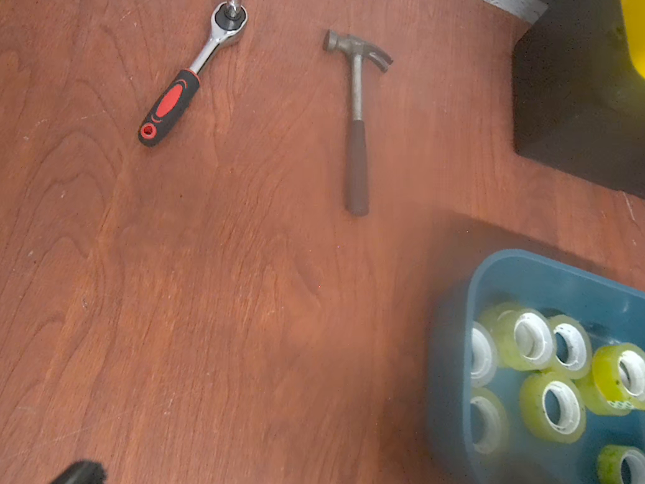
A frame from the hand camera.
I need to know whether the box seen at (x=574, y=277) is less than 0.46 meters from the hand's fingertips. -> Yes.
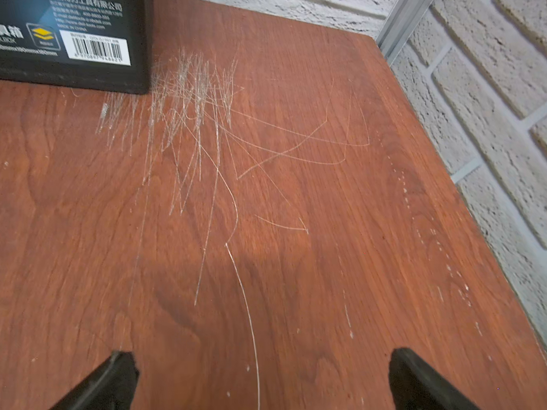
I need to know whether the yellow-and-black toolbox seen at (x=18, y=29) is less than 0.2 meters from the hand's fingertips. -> No.
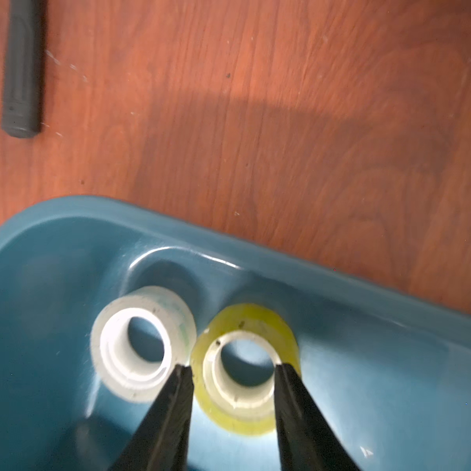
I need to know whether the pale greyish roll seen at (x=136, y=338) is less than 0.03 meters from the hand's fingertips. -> No.
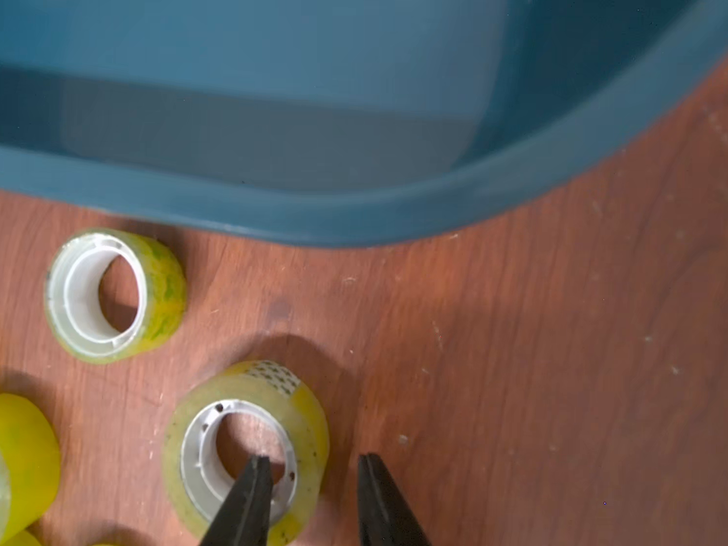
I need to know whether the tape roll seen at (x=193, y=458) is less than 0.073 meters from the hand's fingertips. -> Yes.
